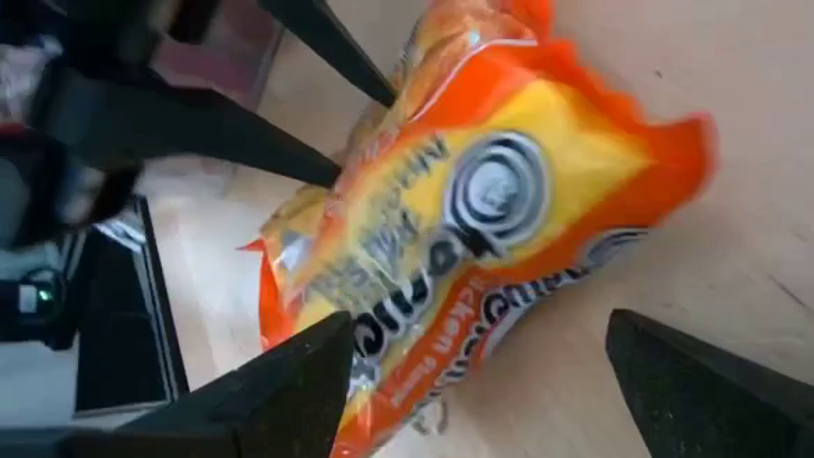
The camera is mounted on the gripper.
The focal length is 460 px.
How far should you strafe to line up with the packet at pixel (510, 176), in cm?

My estimate is 0.2 centimetres right.

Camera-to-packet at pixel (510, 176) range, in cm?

Roughly 9.1 centimetres from the viewpoint.

